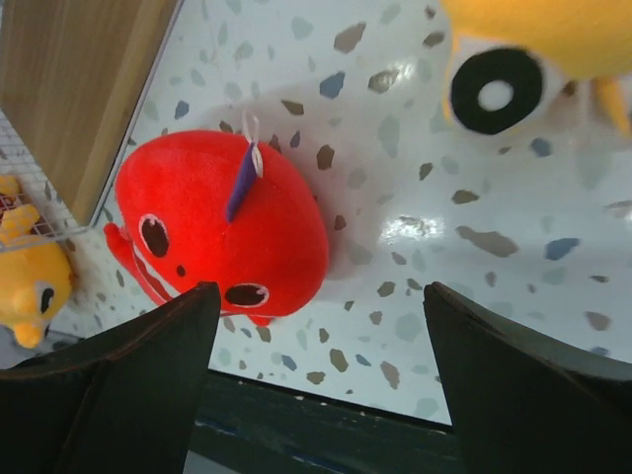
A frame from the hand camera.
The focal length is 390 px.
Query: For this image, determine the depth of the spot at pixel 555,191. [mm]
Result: Close to 181 mm.
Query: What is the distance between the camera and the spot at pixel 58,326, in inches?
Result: 21.9 in, roughly.
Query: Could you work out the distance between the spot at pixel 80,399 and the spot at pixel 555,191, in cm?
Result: They're about 19.6 cm apart.
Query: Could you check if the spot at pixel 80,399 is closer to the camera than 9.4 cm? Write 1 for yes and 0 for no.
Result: 1
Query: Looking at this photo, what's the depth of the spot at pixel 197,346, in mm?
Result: 126 mm or so.
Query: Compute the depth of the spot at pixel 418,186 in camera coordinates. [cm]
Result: Around 21.5 cm.
